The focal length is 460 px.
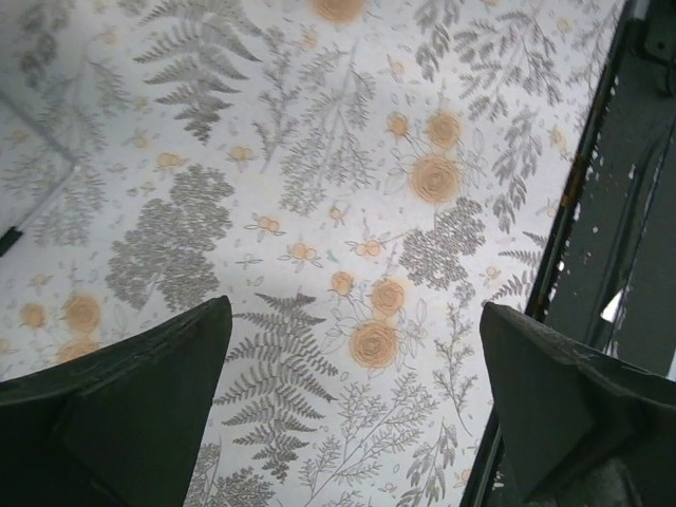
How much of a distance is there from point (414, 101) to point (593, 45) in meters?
0.164

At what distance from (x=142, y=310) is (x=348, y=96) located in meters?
0.244

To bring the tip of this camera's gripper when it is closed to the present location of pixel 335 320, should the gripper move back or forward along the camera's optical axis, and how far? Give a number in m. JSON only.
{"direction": "forward", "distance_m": 0.228}

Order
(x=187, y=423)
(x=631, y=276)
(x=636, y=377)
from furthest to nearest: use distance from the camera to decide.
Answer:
1. (x=631, y=276)
2. (x=187, y=423)
3. (x=636, y=377)

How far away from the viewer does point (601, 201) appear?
378mm

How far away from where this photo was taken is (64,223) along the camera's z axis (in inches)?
14.81

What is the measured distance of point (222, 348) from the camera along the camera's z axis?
0.146 metres

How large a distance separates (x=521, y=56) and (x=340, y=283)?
24.7 cm

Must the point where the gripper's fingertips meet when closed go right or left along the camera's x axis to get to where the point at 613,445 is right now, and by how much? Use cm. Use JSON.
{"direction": "right", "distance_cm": 3.9}

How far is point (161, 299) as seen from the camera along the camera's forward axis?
376 mm

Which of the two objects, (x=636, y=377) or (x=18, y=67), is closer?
(x=636, y=377)

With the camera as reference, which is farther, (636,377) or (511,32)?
(511,32)

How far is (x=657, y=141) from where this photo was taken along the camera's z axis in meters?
0.378

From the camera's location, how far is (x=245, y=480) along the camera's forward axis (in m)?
0.375

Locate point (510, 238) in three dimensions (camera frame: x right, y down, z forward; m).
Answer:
(0.147, -0.013, 0.378)

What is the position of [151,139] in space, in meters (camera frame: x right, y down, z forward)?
(-0.152, -0.092, 0.377)

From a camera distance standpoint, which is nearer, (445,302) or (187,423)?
(187,423)

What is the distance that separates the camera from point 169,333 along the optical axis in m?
0.110

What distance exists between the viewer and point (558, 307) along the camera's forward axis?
37.7 cm

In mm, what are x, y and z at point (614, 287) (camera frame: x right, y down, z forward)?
(238, 30, 377)

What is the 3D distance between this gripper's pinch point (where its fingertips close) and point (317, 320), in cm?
23.2

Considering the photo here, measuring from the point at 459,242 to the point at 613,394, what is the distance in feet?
1.026

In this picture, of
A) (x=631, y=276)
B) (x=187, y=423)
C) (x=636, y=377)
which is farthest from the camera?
(x=631, y=276)

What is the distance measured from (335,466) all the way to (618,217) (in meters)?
0.321

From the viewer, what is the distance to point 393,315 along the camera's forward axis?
37.7 centimetres

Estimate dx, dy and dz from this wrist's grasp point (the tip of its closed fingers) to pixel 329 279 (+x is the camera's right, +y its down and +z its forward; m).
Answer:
(-0.012, 0.001, 0.228)

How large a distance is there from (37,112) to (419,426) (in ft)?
1.331
